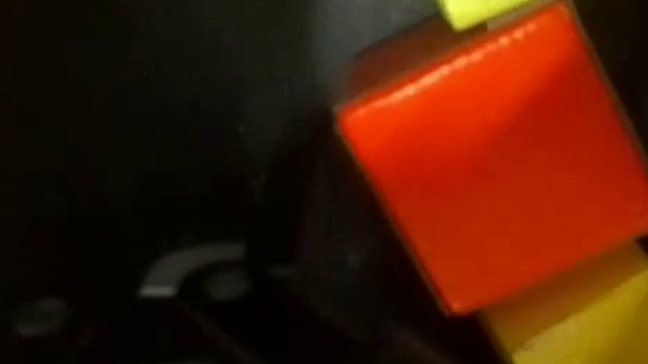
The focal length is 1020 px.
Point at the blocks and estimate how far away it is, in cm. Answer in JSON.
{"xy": [504, 157], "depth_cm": 14.3}
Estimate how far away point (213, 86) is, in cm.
15.6
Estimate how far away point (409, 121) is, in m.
0.141
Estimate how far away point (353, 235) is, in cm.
17.5
